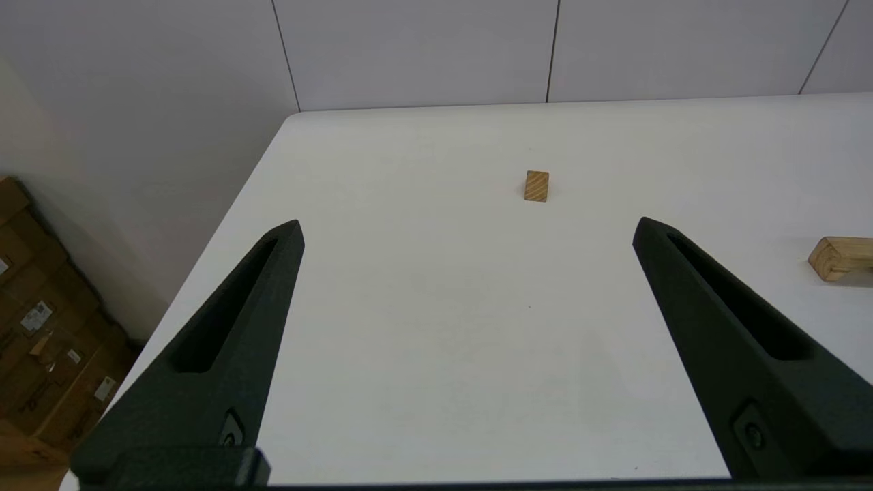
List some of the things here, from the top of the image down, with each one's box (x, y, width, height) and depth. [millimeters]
1. wooden block: [524, 170, 25, 32]; 498 mm
2. brown cardboard box: [0, 176, 29, 49]; 845 mm
3. brown cardboard box: [0, 211, 49, 73]; 868 mm
4. wooden block: [808, 237, 65, 45]; 380 mm
5. brown cardboard box: [0, 239, 66, 86]; 877 mm
6. brown cardboard box: [10, 263, 77, 75]; 954 mm
7. brown cardboard box: [0, 329, 100, 106]; 915 mm
8. brown cardboard box: [38, 346, 89, 106]; 1056 mm

